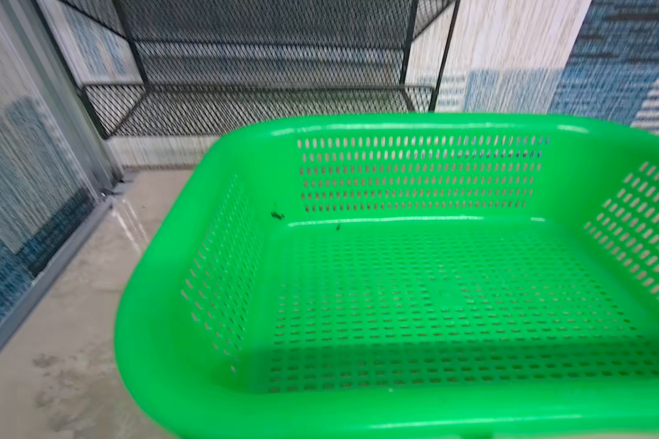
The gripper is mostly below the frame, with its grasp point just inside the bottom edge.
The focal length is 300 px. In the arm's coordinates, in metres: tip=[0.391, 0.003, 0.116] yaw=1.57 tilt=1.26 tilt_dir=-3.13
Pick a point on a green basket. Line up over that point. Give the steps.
Green basket: pixel (339, 417)
Spot straight below the gripper: (330, 436)
Error right in the picture ≈ 0.003 m
Error up in the picture ≈ 0.005 m
Picture right, in the arm's axes = (cos(yaw), sin(yaw)) = (cos(1.57), sin(1.57)) = (0.001, 1.000)
Picture up, in the arm's axes = (-sin(yaw), cos(yaw)) = (-1.000, 0.001)
Move = error right * picture right + error up * picture up = 0.003 * (0.001, 1.000) + 0.005 * (-1.000, 0.001) = (-0.005, 0.003) m
Goal = tip + move = (0.391, 0.003) + (-0.005, 0.003) = (0.386, 0.006) m
Length of the move = sqrt((-0.005)^2 + 0.003^2) = 0.006 m
Lined up already (within 0.02 m)? 0.006 < 0.02, so yes
